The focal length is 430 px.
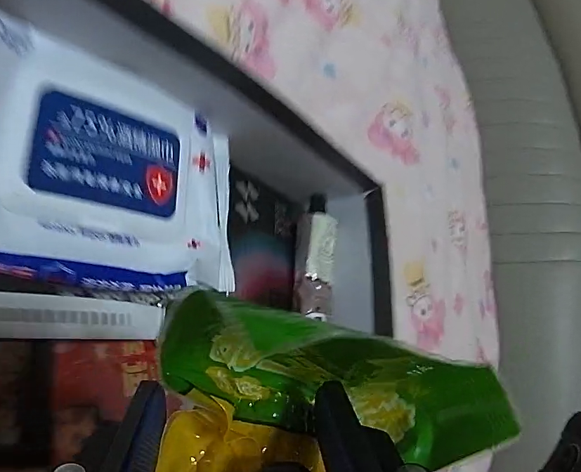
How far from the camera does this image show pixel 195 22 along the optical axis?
306 mm

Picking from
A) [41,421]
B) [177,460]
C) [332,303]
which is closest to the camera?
[177,460]

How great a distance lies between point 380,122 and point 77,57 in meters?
0.39

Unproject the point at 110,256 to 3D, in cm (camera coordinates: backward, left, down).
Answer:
(-16.3, 7.2, 0.7)

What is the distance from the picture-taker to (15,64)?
130 millimetres

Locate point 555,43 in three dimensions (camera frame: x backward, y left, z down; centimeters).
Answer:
(-79.9, -62.7, -45.9)

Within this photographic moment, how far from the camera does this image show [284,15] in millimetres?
411

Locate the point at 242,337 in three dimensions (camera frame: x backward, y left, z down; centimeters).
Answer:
(-12.2, 1.4, 2.9)

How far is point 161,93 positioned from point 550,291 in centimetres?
71.8

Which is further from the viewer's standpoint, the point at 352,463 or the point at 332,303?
the point at 332,303

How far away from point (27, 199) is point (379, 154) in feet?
1.31

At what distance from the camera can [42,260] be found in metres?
0.14

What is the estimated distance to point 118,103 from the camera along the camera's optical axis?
0.17 meters

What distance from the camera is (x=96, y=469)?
0.07m

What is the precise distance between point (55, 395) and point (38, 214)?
2.84 inches

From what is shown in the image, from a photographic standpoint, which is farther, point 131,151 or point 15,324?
point 131,151

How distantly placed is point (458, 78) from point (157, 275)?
2.509ft

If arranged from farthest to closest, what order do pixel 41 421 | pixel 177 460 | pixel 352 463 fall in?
pixel 41 421 → pixel 177 460 → pixel 352 463

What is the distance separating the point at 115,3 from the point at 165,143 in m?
0.07

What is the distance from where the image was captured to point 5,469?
115mm

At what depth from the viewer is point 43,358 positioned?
0.14 meters

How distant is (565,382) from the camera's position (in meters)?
0.62

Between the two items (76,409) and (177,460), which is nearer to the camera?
(177,460)
